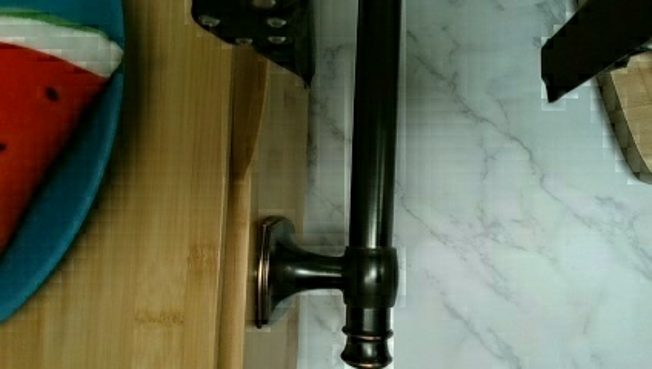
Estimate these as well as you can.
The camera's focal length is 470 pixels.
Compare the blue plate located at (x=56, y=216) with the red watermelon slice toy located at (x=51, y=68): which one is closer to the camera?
red watermelon slice toy

